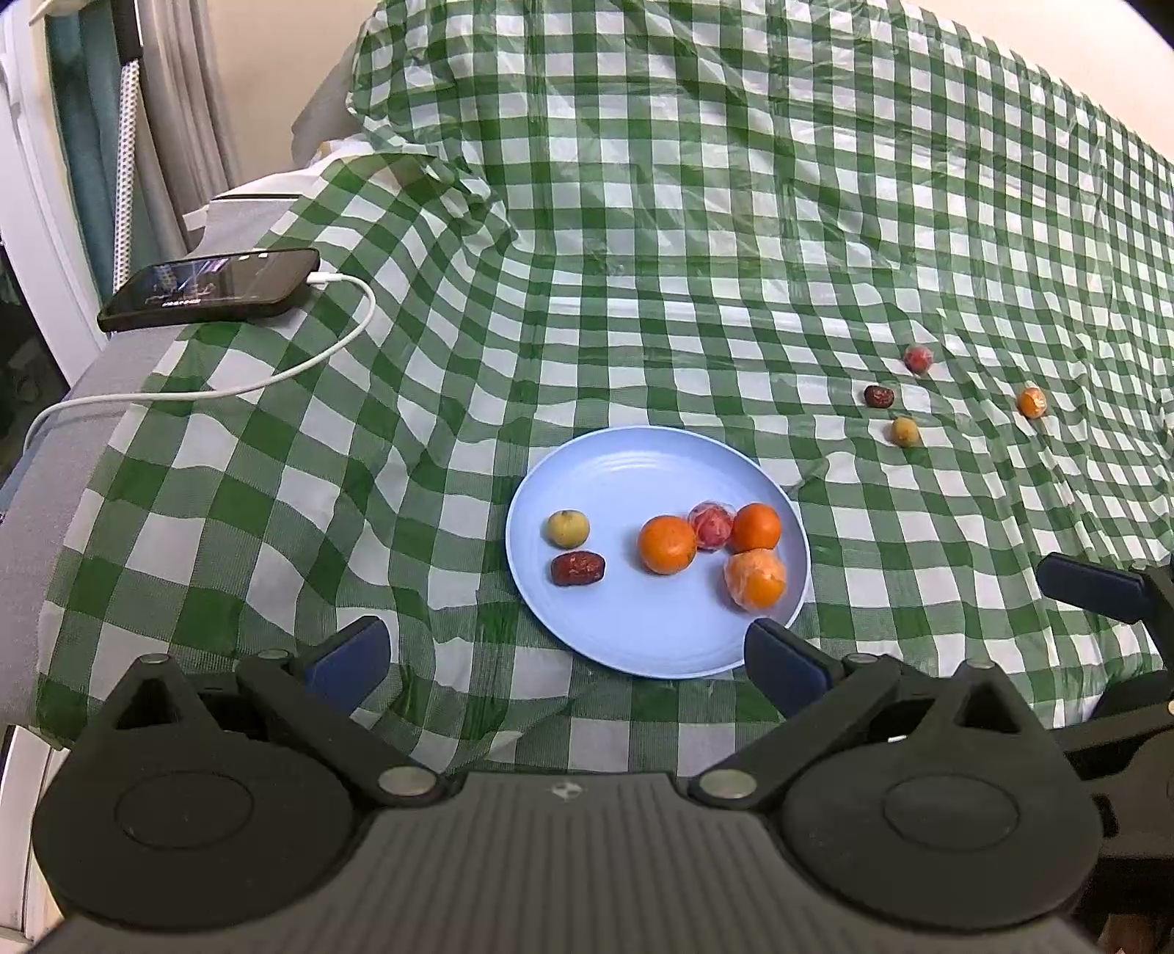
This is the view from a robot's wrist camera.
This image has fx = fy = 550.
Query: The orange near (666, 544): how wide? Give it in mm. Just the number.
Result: 37
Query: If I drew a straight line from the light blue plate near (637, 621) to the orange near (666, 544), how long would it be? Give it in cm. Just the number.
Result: 5.0
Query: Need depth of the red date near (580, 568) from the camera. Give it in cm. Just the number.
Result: 33.1
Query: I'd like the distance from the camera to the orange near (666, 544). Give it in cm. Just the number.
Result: 33.2
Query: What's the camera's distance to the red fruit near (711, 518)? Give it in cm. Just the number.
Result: 34.7
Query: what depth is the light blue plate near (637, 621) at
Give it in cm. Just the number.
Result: 32.6
